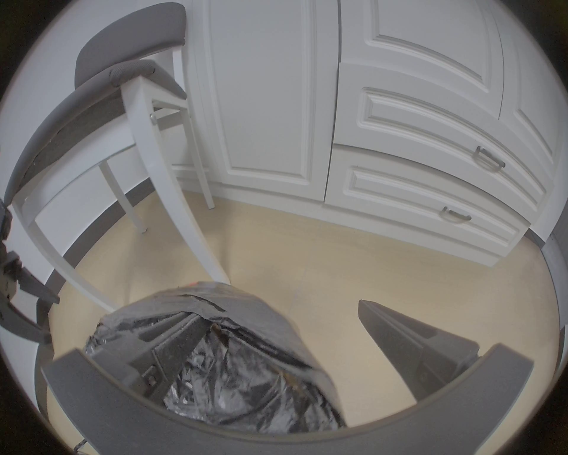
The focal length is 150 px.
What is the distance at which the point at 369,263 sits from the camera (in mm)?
395

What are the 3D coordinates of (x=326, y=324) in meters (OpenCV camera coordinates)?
(0.092, 0.209, 0.292)

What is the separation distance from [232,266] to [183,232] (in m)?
0.221

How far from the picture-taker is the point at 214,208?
23.78 inches

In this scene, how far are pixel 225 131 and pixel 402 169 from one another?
50.9cm

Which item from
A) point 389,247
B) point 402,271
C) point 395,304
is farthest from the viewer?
point 389,247

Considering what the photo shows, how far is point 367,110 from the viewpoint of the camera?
0.817 feet

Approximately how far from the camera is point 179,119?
0.351 meters

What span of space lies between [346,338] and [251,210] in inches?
19.84

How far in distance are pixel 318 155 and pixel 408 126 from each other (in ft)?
0.741

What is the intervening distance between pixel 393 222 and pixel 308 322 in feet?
1.240

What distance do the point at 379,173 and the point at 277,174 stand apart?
0.289 m

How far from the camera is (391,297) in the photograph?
318 mm

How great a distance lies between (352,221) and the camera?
0.479 meters

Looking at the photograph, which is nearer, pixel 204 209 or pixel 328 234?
pixel 328 234

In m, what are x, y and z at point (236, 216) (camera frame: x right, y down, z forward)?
(-0.175, -0.041, 0.560)

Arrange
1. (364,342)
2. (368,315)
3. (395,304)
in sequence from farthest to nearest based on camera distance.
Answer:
(395,304)
(364,342)
(368,315)

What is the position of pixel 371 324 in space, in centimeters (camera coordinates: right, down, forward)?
(5.1, 5.6, 7.3)

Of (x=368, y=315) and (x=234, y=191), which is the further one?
(x=234, y=191)

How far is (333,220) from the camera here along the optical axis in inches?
19.94

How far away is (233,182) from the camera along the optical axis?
54.7 cm

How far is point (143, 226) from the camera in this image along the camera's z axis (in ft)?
1.657
